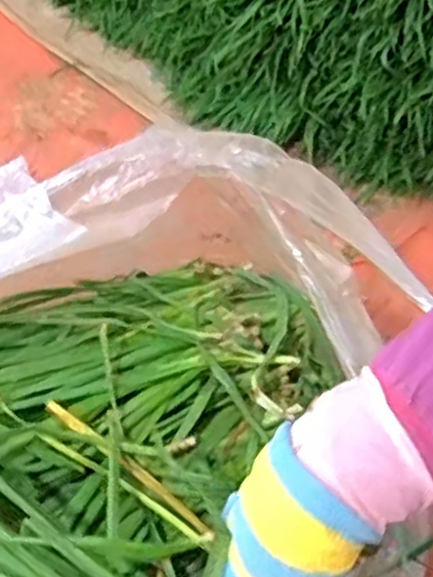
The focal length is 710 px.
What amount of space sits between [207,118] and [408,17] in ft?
1.199

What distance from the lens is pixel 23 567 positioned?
16.45 inches

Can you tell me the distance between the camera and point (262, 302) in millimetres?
635

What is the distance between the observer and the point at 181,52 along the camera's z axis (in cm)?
114.2

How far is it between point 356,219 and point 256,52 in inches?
23.17

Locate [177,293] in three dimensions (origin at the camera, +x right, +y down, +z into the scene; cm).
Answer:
(-3.9, 0.3, 70.3)

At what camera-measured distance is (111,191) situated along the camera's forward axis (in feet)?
1.720

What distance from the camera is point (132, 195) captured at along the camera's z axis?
519mm

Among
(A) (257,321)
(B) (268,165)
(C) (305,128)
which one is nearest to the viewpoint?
(B) (268,165)

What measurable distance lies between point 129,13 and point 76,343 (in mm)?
770

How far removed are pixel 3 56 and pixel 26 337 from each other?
0.777m

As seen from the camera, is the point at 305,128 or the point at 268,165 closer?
the point at 268,165

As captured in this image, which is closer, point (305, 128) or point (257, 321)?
point (257, 321)

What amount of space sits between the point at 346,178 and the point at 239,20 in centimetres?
28.1

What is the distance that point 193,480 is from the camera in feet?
1.686

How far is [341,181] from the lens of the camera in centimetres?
106.7

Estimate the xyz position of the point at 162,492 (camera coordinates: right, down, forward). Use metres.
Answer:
(-0.037, 0.139, 0.505)

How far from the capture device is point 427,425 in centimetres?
31.3

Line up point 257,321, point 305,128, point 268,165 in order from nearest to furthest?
1. point 268,165
2. point 257,321
3. point 305,128

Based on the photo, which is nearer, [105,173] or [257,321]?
[105,173]

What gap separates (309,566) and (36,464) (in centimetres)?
25.8

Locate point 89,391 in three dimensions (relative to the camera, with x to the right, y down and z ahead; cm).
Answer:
(-9.8, 7.7, 55.6)

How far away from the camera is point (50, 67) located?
4.036 feet
